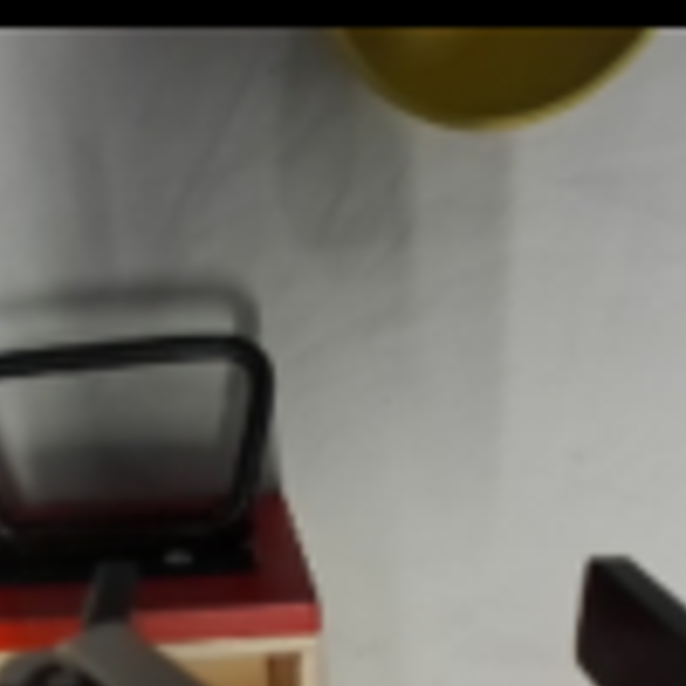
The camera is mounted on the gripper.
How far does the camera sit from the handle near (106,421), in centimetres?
28.4 cm
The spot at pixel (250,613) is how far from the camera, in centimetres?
21.8 cm
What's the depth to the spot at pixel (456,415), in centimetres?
30.9 cm
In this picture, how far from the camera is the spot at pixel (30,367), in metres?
0.242 m
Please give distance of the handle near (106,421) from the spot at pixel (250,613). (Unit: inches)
4.0 in
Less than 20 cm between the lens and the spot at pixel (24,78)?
no
